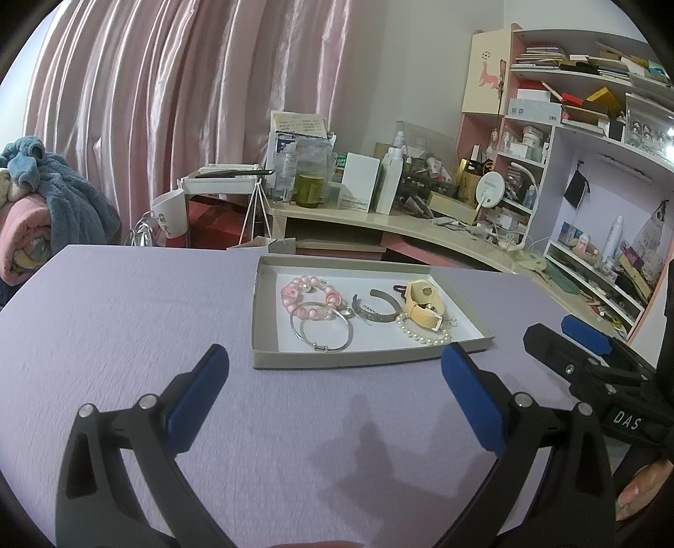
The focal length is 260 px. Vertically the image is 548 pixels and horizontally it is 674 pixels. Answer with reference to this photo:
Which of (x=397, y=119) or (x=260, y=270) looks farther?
(x=397, y=119)

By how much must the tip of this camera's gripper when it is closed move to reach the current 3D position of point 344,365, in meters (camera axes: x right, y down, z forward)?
(0.009, 0.056, 0.119)

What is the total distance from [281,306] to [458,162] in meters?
1.28

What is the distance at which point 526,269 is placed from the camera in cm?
71.8

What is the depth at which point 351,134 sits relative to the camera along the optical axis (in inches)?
40.43

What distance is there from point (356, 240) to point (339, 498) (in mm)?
781

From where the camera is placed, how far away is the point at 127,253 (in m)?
0.35

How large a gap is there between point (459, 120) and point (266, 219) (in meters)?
1.16

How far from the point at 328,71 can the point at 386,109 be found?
33.2 cm

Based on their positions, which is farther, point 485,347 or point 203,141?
point 203,141

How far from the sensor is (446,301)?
0.40 meters

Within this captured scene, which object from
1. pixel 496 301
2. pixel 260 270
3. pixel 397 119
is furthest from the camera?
pixel 397 119

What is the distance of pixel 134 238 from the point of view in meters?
0.64

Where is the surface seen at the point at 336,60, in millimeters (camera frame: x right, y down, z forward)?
(1, -850, 766)

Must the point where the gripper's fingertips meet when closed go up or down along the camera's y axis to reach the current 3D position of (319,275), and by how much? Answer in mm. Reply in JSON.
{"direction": "up", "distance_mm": 35}

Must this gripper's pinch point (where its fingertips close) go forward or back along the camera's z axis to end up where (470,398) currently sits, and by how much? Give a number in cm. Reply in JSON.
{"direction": "back", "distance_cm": 5.5}

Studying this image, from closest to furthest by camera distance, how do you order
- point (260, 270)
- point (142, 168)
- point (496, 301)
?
point (260, 270)
point (496, 301)
point (142, 168)

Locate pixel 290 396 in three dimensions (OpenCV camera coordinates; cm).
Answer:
(-4.1, 10.8, 21.1)

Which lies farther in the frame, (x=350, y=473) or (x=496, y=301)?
(x=496, y=301)

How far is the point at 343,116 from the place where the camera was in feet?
3.18

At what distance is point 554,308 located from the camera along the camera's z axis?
47.1 cm

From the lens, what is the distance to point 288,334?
28.2 centimetres

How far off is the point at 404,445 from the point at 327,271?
11.03 inches

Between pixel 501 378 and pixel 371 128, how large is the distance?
43.58 inches

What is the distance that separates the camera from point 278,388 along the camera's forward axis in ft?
0.71

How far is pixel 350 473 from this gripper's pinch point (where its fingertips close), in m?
0.12

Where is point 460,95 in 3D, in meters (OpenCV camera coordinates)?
(0.665, -0.962, 1.014)
